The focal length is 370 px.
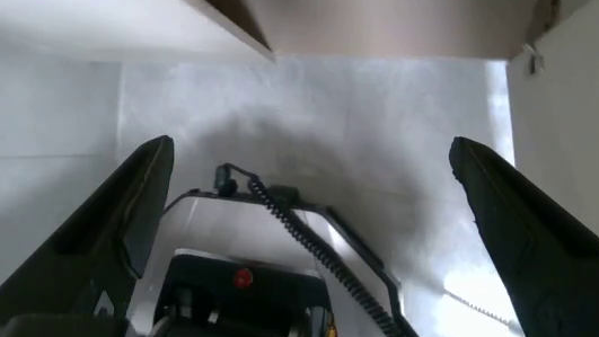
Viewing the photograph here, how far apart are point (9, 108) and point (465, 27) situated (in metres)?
0.779

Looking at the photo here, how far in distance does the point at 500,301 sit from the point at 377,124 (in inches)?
15.54

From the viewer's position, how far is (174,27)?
1.524 ft

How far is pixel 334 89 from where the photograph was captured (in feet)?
2.442

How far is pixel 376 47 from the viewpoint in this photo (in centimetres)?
59.4

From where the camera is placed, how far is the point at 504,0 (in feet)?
1.743

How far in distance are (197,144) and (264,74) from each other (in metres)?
0.224

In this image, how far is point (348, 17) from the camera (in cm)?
59.7

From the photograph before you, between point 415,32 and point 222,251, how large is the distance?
0.460 metres

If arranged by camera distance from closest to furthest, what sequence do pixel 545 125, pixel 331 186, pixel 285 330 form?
pixel 545 125 → pixel 285 330 → pixel 331 186

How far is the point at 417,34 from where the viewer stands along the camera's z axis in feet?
1.884

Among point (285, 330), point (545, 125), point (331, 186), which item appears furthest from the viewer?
point (331, 186)

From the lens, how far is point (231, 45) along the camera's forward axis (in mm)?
545

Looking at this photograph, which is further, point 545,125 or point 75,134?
point 75,134

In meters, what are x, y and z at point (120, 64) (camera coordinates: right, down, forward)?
(-0.433, -0.250, 0.867)

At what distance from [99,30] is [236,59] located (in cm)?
22.0

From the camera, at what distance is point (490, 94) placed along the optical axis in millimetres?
666

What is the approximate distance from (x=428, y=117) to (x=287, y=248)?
0.367 meters

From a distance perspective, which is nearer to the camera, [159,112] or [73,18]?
[73,18]

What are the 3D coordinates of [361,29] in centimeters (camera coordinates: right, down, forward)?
(10.0, -22.5, 59.5)

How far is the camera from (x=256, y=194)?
56.7cm

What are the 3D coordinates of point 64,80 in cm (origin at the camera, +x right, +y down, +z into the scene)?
(-48.4, -18.1, 73.6)
